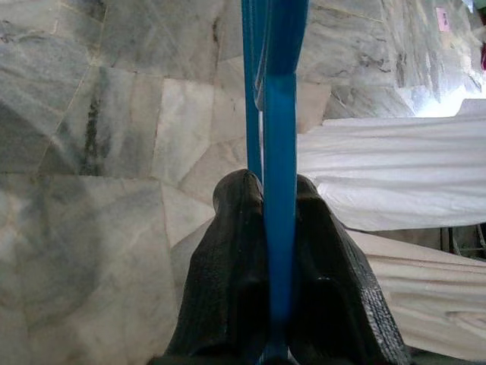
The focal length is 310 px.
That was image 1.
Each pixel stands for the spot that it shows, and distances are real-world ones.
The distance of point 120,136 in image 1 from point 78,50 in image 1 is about 8.5 in.
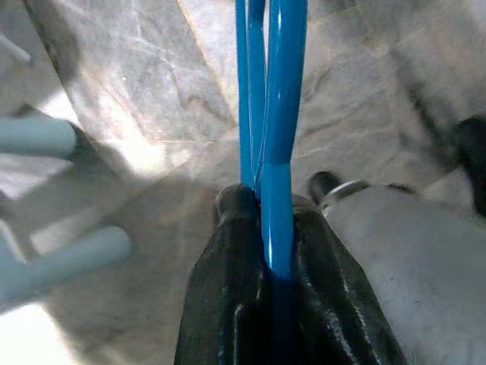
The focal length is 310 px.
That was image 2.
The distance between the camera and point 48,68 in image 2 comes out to 26.3 in.
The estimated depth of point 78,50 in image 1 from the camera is 28.3 in.
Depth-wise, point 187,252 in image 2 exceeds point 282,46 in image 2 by 23.2 in.
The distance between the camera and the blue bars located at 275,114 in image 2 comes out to 2.5 in.
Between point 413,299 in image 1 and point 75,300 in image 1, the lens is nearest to point 413,299 in image 1.
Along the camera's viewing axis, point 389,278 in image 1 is 23.6 in out.
